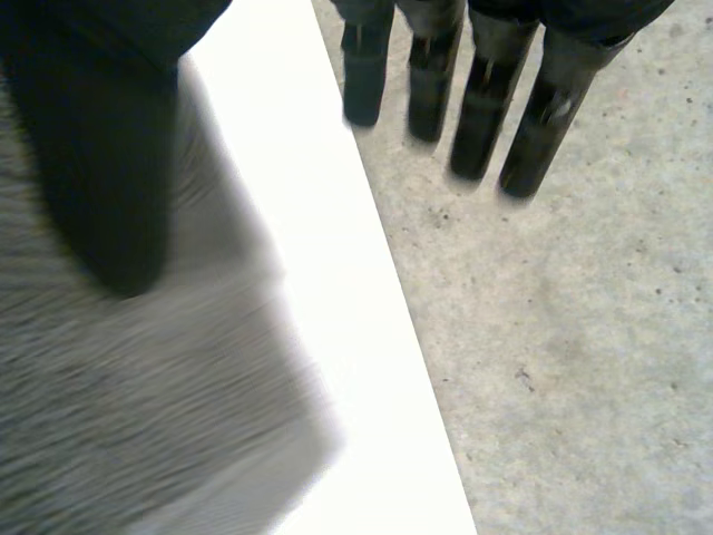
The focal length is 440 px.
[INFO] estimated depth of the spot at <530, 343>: 50 centimetres.
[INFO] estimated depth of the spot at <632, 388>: 47 centimetres.
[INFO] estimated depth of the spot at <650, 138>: 45 centimetres.
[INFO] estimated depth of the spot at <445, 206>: 52 centimetres.
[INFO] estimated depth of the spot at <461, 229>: 52 centimetres.
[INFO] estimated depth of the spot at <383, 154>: 55 centimetres.
